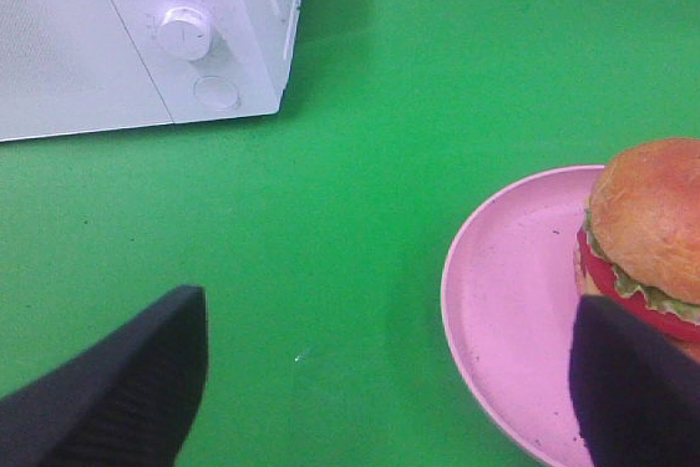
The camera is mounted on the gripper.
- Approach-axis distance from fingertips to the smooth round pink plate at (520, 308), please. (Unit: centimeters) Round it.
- 22 cm
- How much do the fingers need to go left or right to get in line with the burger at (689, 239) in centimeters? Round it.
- 13 cm right
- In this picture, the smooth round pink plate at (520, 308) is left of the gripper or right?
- Right
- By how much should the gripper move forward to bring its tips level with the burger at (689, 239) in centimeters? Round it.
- 14 cm
